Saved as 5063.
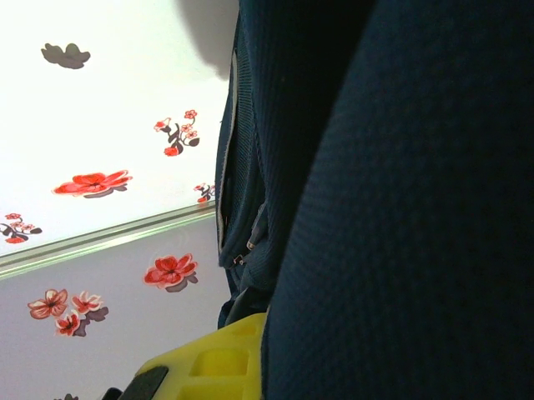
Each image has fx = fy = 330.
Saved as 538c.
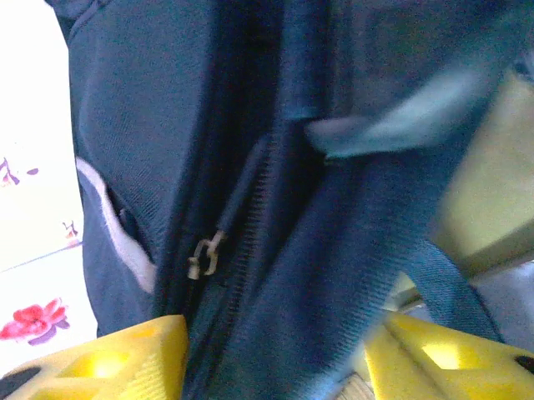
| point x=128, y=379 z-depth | 2.4 in |
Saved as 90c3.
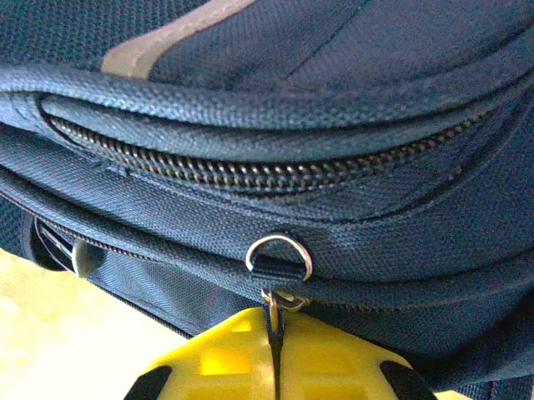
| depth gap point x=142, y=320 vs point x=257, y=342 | 4.7 in |
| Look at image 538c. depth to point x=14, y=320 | 25.1 in |
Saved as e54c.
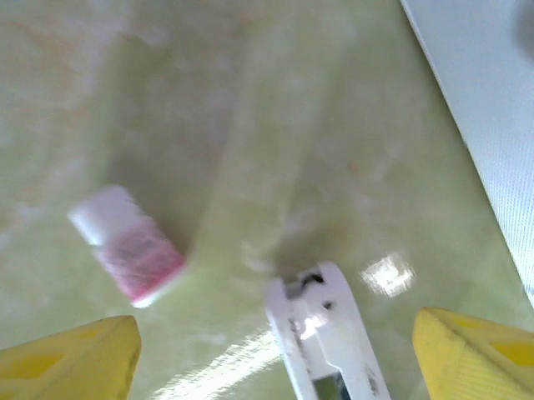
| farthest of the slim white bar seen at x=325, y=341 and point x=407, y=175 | point x=407, y=175 |
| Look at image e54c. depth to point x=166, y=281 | 5.5 in |
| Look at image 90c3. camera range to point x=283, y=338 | 2.9 in |
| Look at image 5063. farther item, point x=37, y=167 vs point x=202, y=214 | point x=202, y=214 |
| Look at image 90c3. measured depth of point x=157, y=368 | 2.5 in |
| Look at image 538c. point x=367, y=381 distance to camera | 7.9 in |
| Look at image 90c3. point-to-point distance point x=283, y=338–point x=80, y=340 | 7.2 in |
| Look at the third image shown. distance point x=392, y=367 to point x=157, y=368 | 1.8 in |
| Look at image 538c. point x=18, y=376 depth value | 2.4 in |
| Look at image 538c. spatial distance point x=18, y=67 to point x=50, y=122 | 3.8 in |
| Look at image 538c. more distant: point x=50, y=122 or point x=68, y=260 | point x=68, y=260 |
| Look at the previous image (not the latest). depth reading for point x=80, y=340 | 7.8 in |
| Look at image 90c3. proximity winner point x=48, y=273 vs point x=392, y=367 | point x=392, y=367 |
